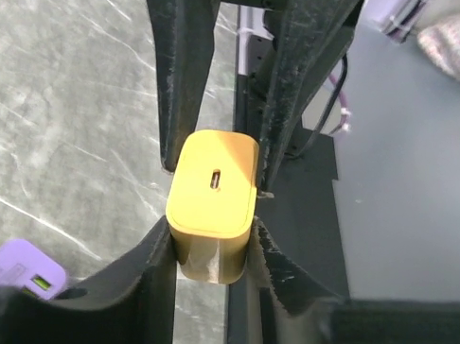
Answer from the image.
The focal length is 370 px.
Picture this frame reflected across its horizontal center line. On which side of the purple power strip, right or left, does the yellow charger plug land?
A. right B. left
A

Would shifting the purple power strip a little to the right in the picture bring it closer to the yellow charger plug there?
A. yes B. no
A

